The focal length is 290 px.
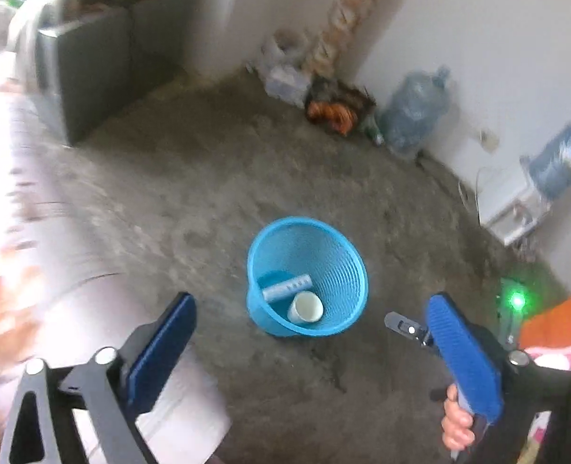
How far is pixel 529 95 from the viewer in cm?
97.6

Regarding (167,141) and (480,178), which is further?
(480,178)

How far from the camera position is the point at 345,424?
0.64m

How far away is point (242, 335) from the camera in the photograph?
2.254 feet

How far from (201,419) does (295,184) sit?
0.88m

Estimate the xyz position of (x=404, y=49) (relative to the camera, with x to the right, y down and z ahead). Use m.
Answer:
(0.583, -0.914, 1.160)

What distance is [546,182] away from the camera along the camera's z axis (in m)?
1.02

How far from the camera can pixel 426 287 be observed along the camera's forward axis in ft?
3.19

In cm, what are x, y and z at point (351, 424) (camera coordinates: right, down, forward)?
(16.4, 51.6, 64.2)

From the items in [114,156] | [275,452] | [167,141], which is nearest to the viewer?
[275,452]

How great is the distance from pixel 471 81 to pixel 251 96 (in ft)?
3.63

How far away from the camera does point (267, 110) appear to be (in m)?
1.17

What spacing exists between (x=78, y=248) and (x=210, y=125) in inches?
34.95

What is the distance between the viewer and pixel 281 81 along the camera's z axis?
1181 mm

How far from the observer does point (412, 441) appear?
64.3cm

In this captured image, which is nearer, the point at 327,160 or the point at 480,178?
the point at 327,160

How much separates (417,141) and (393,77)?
373 mm
